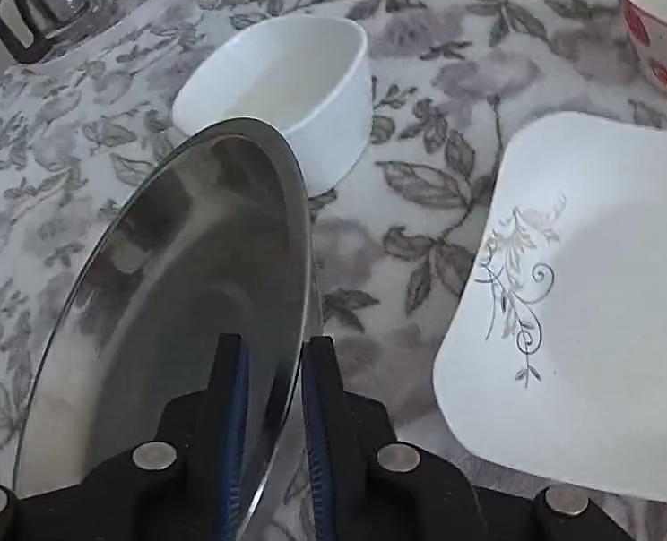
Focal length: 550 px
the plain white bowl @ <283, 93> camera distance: 0.353 metres.
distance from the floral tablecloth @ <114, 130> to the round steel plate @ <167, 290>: 0.273 metres.
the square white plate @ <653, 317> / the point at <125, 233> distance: 0.223 metres.
